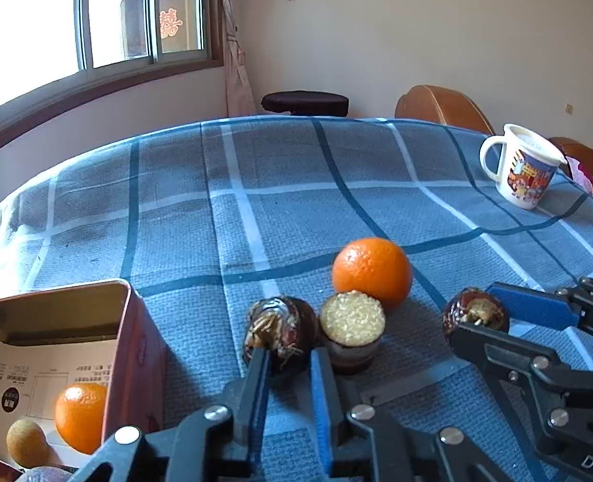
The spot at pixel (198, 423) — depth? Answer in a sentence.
The z-distance from the camera to the spot at pixel (198, 423) is 6.3 centimeters.
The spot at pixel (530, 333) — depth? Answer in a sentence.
The z-distance from the camera to the spot at pixel (530, 333) is 15.4 centimeters.
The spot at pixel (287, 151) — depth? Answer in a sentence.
The z-distance from the camera to the spot at pixel (287, 151) is 30.7 centimeters.
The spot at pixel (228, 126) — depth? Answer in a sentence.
The z-distance from the camera to the spot at pixel (228, 126) is 30.6 centimeters.
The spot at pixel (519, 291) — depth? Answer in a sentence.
The z-distance from the camera to the spot at pixel (519, 291) is 12.2 centimeters.
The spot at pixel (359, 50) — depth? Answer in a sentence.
The z-distance from the camera to the spot at pixel (359, 50) is 192.2 centimeters.
